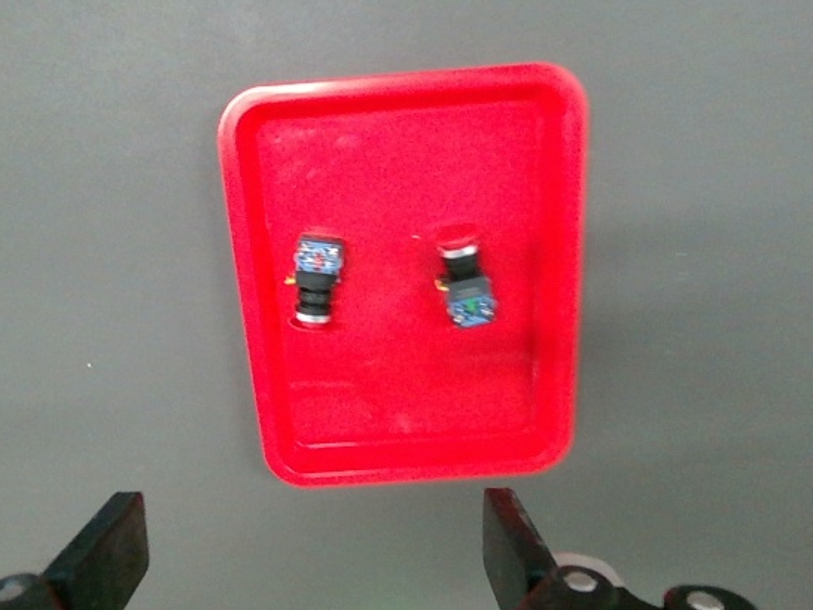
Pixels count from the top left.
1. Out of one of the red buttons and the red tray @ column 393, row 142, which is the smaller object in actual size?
the red buttons
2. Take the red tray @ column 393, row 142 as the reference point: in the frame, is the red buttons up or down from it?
down
